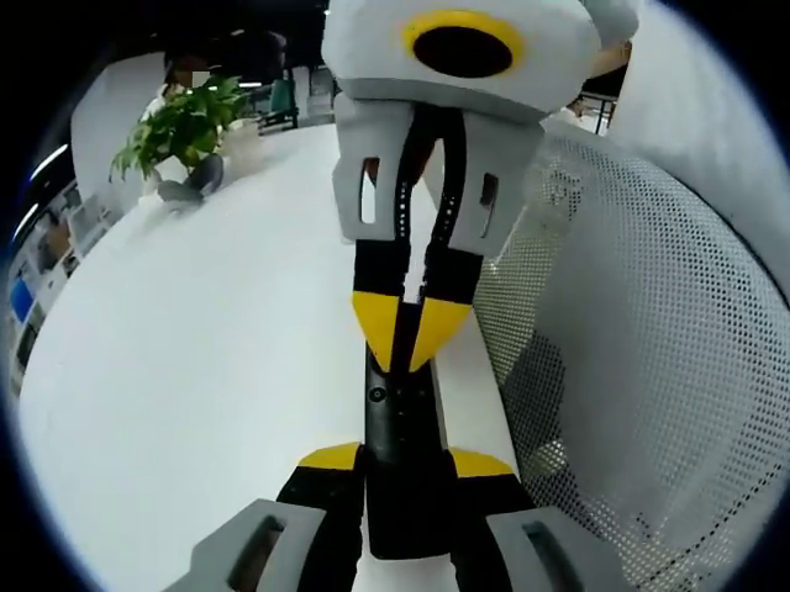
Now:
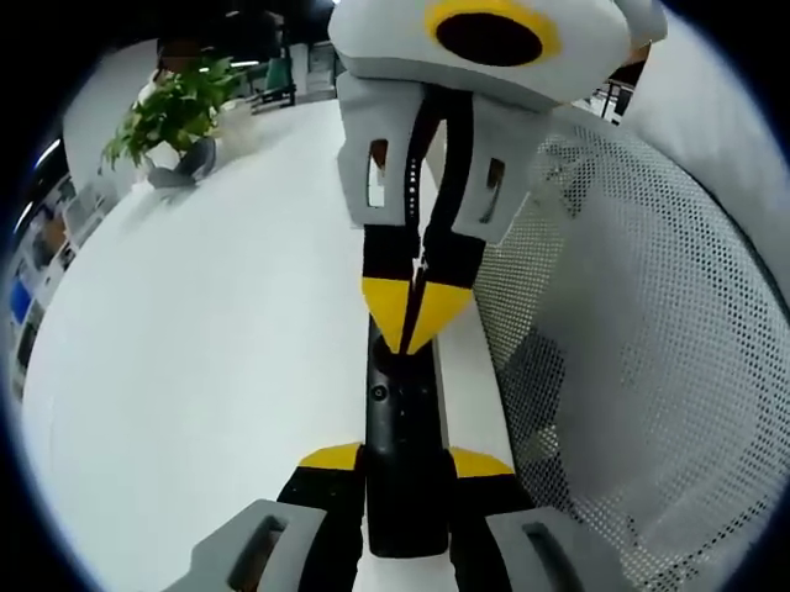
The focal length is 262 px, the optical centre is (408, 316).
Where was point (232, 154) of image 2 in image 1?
[239, 173]
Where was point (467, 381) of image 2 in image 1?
[461, 386]
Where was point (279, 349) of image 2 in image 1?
[280, 354]
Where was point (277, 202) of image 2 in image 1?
[281, 220]
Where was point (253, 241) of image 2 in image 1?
[258, 255]
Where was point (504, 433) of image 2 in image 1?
[498, 435]
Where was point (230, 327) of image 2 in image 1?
[233, 333]
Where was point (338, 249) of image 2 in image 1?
[339, 265]
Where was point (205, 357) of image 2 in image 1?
[208, 360]
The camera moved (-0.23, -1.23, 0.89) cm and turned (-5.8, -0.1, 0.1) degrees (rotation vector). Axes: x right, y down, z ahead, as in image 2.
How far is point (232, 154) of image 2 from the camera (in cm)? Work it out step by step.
Same point in image 1: (239, 173)
Lens distortion: too large to triangulate
Estimated depth ≈ 41.0 cm
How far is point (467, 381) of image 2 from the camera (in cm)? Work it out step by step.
Same point in image 1: (461, 386)
Lens distortion: small
With the camera's turn undone = (461, 386) rotated by (5.8, 0.1, -0.1) degrees = (460, 358)
Disparity in y = 358 - 381 = -23 px
Pixels from centre = 358 - 316 = 42 px
Depth = (focal length · move down - pixels from centre · move ahead) / disparity = (262 · (-1.23) - 42 · 0.89) / (-23) = (-322.26 - 37.38) / (-23) = -359.64 / (-23) = 15.6 cm
